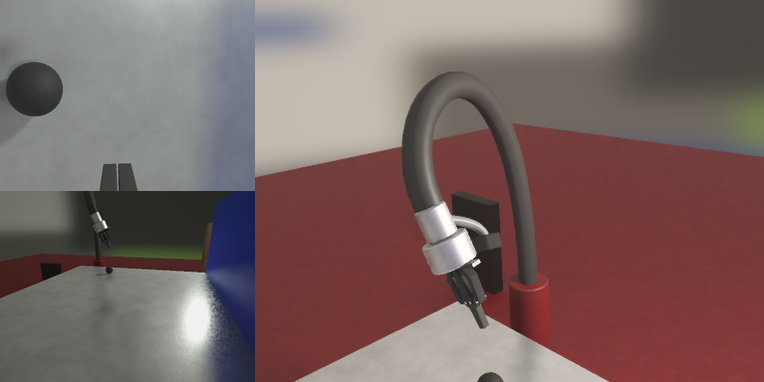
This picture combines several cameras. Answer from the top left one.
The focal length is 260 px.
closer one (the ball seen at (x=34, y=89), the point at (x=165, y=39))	ball seen at (x=34, y=89)
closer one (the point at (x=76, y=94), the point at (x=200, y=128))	point at (x=76, y=94)
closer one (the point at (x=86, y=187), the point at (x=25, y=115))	point at (x=25, y=115)
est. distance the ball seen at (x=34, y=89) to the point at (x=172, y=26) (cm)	16.5
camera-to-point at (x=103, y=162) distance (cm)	26.7
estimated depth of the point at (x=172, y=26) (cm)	27.8
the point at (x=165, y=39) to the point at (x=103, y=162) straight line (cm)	14.7
